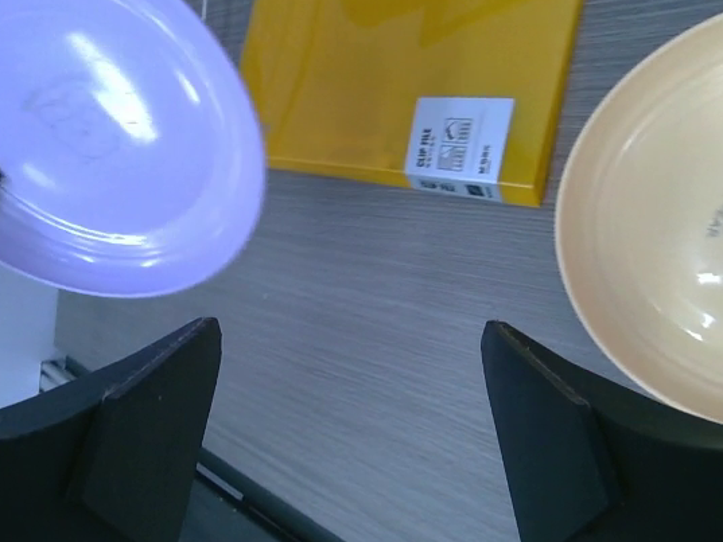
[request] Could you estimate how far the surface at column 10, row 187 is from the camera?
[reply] roughly 28.9 cm
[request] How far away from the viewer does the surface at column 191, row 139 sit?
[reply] roughly 25.9 cm
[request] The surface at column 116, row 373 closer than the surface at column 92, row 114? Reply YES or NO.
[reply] YES
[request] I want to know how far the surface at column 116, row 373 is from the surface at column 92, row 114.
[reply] roughly 21.0 cm
